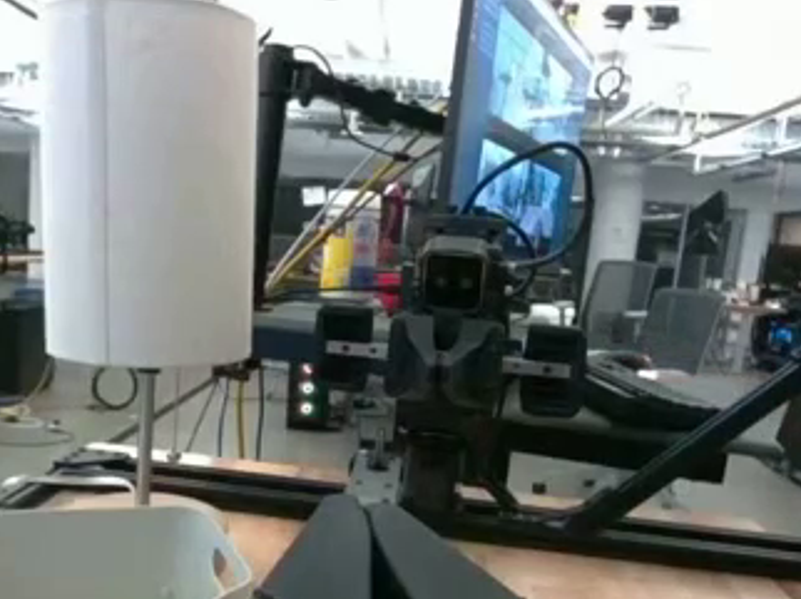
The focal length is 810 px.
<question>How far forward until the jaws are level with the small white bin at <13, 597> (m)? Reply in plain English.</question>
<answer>The axial distance from the jaws to the small white bin at <13, 597> is 0.287m.</answer>
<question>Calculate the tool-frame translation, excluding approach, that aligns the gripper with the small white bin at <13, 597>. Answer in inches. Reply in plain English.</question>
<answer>To line the gripper up with the small white bin at <13, 597> in its own frame, it should move 6.8in left and 8.1in down.</answer>
